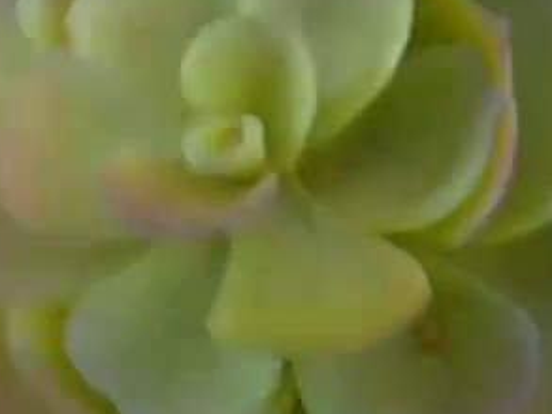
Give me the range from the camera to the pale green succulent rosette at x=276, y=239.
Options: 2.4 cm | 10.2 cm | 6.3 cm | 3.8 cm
6.3 cm
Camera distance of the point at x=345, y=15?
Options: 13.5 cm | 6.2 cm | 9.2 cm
6.2 cm
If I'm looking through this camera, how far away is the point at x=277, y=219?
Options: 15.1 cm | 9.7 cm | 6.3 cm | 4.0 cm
6.3 cm
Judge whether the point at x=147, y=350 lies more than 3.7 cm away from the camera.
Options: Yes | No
Yes
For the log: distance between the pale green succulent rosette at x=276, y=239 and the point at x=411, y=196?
1.5 cm.
